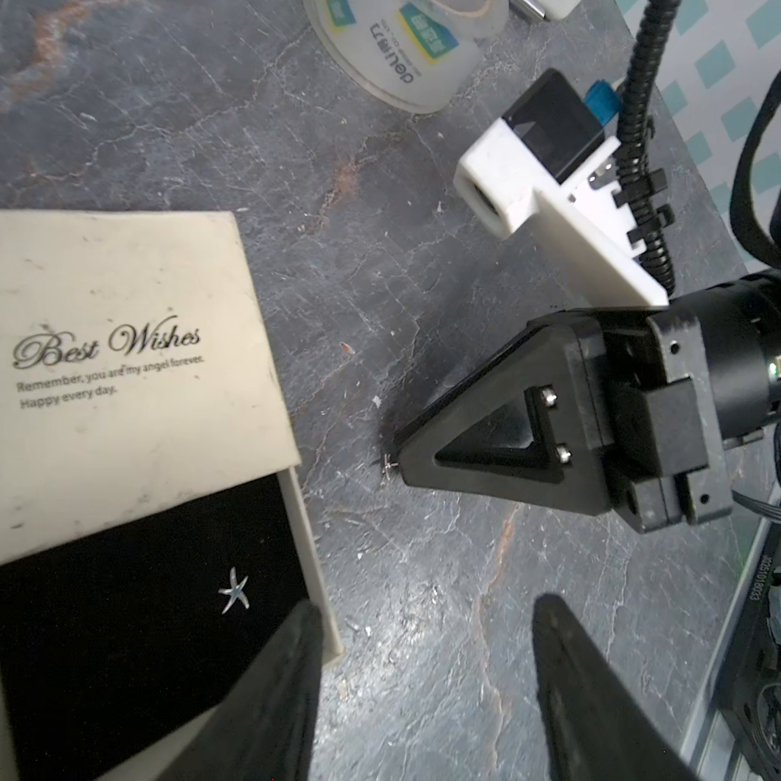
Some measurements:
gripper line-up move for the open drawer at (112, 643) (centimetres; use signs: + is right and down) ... -8, 2
